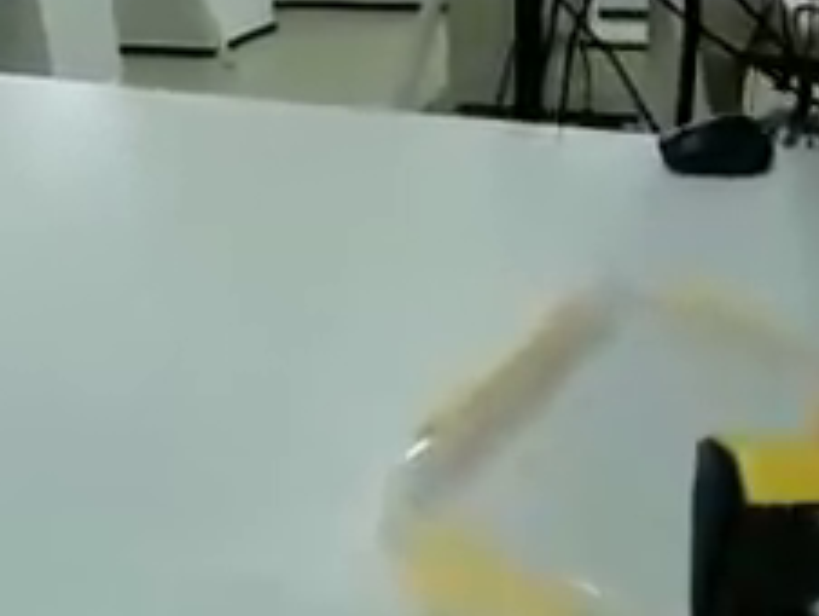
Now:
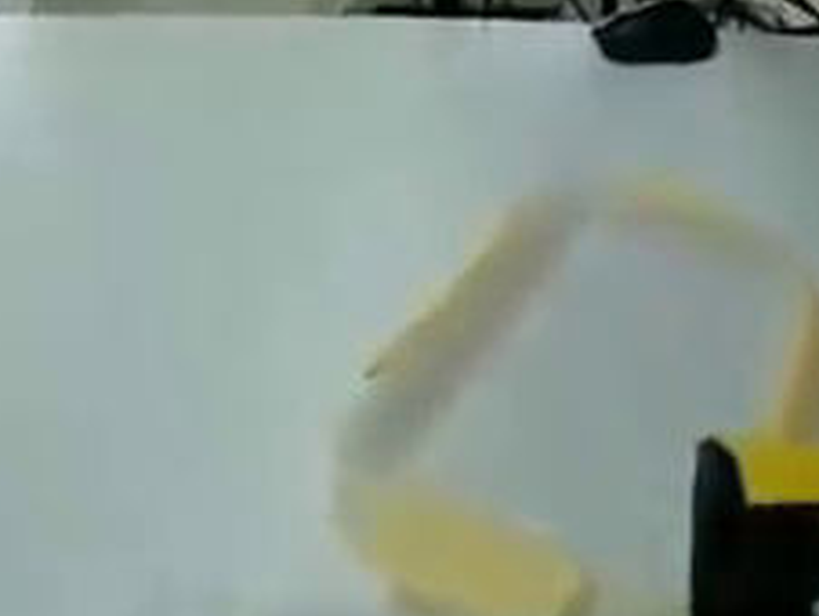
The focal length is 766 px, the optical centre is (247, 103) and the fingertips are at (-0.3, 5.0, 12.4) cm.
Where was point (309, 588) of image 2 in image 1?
[344, 614]
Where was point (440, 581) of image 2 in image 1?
[468, 615]
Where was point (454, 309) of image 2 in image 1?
[501, 383]
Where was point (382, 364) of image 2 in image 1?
[430, 427]
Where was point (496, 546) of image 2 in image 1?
[522, 587]
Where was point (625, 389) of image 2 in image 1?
[651, 463]
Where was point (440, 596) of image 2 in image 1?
out of view
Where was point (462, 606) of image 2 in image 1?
out of view
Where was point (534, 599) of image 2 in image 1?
out of view
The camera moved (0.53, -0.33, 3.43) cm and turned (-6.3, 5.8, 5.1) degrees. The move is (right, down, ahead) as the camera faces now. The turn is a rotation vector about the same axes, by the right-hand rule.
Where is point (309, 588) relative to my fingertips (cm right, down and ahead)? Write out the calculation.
In image 1: (344, 614)
Lens distortion: too large to triangulate
Depth ≈ 19.3 cm
Right of the camera ≈ 1.8 cm
Down from the camera ≈ 14.4 cm
Offset = (right, down, depth) - fingertips = (1.8, 14.4, 19.3) - (-0.3, 5.0, 12.4) = (2.1, 9.4, 6.9) cm
Between the fingers? no
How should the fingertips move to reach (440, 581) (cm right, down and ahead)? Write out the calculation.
In image 1: (468, 615)
Lens distortion: too large to triangulate
Depth ≈ 17.7 cm
Right of the camera ≈ 5.3 cm
Down from the camera ≈ 13.2 cm
Offset = (right, down, depth) - fingertips = (5.3, 13.2, 17.7) - (-0.3, 5.0, 12.4) = (5.6, 8.2, 5.3) cm
Between the fingers? no
